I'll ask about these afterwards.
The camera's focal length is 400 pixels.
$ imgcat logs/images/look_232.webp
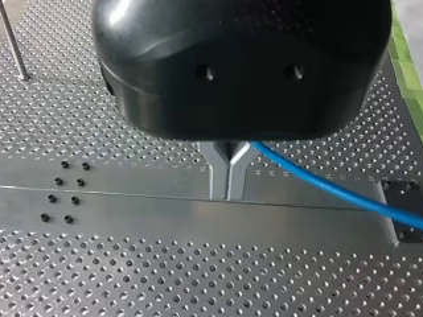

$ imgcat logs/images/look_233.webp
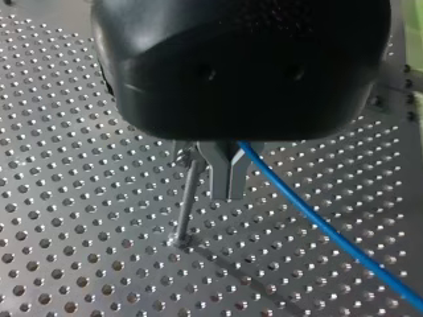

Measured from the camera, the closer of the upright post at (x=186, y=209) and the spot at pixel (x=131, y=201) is the upright post at (x=186, y=209).
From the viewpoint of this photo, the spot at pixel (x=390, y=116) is nineteen inches away.
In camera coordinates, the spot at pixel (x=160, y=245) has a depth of thirteen inches.
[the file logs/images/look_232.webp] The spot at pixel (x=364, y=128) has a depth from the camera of twenty-six inches.
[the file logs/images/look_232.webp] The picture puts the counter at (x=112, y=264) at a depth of nineteen inches.
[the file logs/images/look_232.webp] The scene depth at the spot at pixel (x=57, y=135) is twenty-four inches.
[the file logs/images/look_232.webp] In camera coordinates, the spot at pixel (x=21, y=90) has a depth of twenty-seven inches.
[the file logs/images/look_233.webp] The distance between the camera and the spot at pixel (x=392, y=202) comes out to sixteen inches.
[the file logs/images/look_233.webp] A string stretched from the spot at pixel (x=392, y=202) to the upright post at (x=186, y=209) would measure nine inches.
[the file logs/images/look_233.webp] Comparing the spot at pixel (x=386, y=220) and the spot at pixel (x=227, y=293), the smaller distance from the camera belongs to the spot at pixel (x=227, y=293).
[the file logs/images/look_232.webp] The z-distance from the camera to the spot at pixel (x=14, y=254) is nineteen inches.
